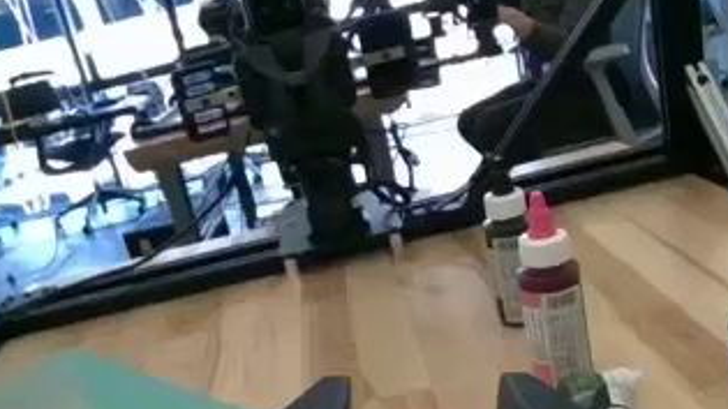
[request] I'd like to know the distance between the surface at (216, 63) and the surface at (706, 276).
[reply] 405 mm
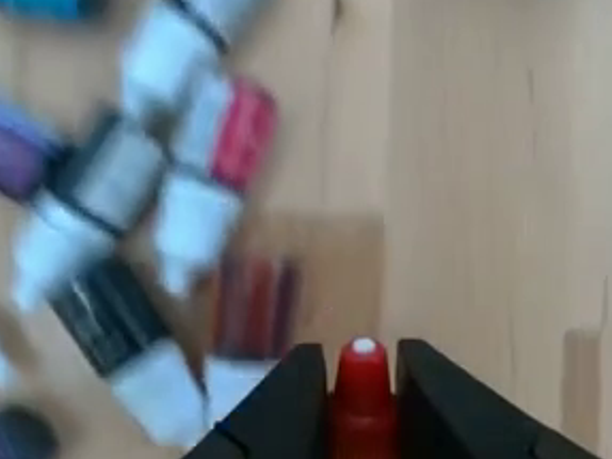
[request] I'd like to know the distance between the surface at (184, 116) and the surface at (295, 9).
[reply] 39 mm
